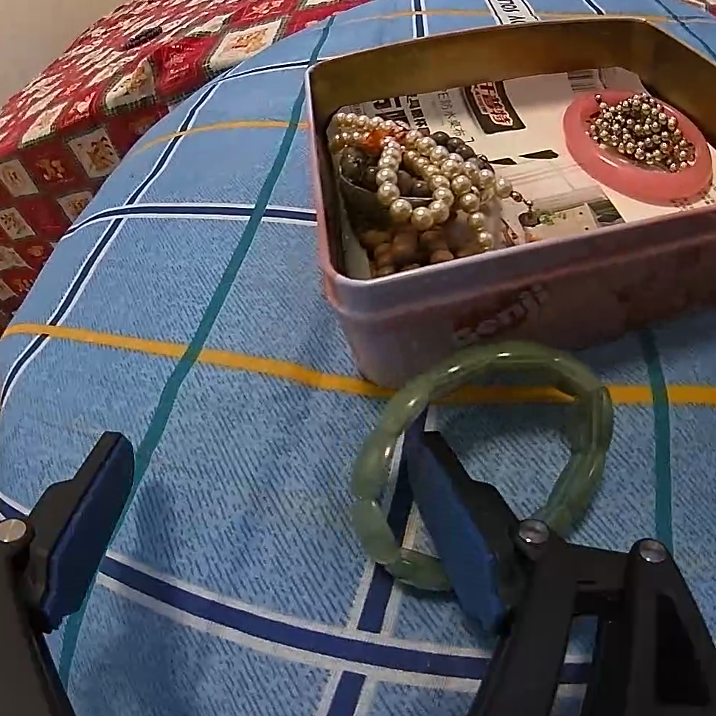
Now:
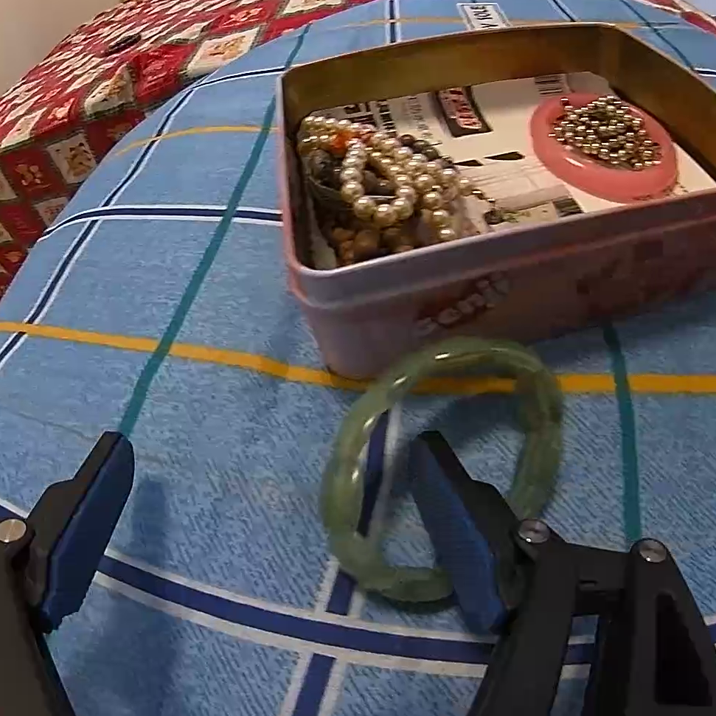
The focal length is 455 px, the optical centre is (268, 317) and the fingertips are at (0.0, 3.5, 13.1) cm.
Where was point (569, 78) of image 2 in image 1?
[601, 74]
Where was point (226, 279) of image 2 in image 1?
[255, 281]
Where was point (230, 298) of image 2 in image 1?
[260, 302]
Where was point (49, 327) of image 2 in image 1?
[73, 330]
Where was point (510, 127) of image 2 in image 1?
[543, 124]
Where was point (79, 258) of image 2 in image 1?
[103, 258]
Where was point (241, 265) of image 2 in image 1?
[271, 267]
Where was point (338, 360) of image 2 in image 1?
[373, 369]
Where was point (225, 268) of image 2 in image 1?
[254, 269]
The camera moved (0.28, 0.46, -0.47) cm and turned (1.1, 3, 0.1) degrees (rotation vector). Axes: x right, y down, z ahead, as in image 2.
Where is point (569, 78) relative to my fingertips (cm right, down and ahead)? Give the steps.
Match in image 1: (601, 74)
Lens distortion: too large to triangulate
Depth by eye ≈ 19.4 cm
Right of the camera ≈ 17.5 cm
Down from the camera ≈ -13.9 cm
Offset = (right, down, depth) - fingertips = (17.5, -13.9, 19.4) - (0.0, 3.5, 13.1) = (17.5, -17.4, 6.3) cm
If I closed now, would that point be between the fingertips? no
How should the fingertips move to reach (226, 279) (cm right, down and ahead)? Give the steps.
Match in image 1: (255, 281)
Lens distortion: small
Corrected for the turn = (255, 281) rotated by (-1.1, -3, -0.1) degrees = (231, 290)
Disparity in y = 290 - 279 = 11 px
Pixels from centre = 290 - 317 = -27 px
Depth = (focal length × move down - pixels from centre × move ahead) / disparity = (455 × 0.46 - (-27) × (-0.47)) / 11 = (209.3 - 12.69) / 11 = 196.61 / 11 = 17.9 cm
Right of the camera = (x - centre x) × depth / focal length = (226 - 268) × 17.9 / 455 = -1.7 cm
Down from the camera = (y - centre y) × depth / focal length = (279 - 317) × 17.9 / 455 = -1.5 cm
Offset = (right, down, depth) - fingertips = (-1.7, -1.5, 17.9) - (0.0, 3.5, 13.1) = (-1.7, -5.0, 4.8) cm
If I closed now, would that point be between the fingertips? no
